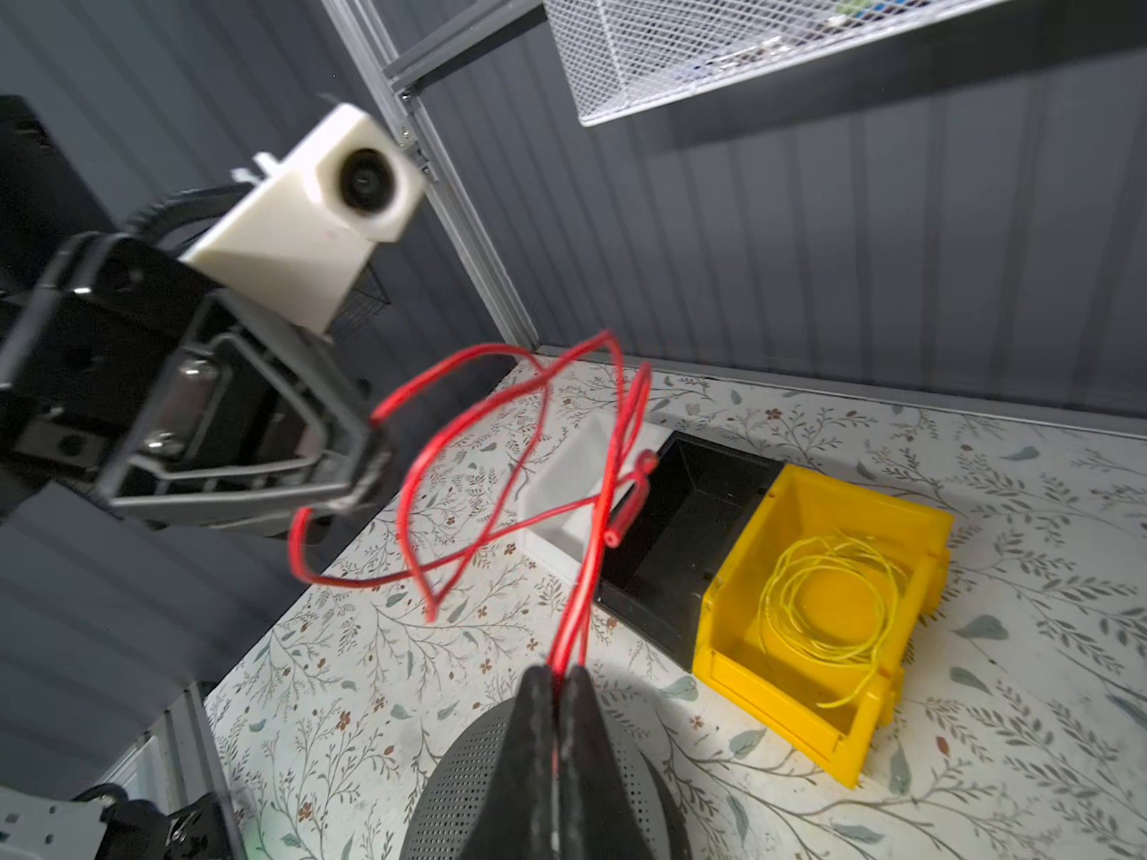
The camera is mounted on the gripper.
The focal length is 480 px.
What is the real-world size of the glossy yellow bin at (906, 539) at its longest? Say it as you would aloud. eighteen centimetres
